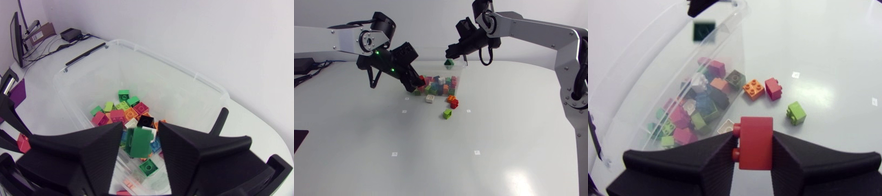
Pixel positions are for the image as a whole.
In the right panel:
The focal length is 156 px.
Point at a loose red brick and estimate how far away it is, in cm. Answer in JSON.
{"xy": [772, 89], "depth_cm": 28.5}
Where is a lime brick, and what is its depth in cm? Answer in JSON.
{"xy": [796, 112], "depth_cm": 25.3}
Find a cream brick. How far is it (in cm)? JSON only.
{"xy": [725, 126], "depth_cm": 27.1}
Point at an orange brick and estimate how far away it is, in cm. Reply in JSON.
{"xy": [752, 89], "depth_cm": 30.1}
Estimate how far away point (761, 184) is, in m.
0.227
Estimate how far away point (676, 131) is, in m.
0.179
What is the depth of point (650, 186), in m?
0.037
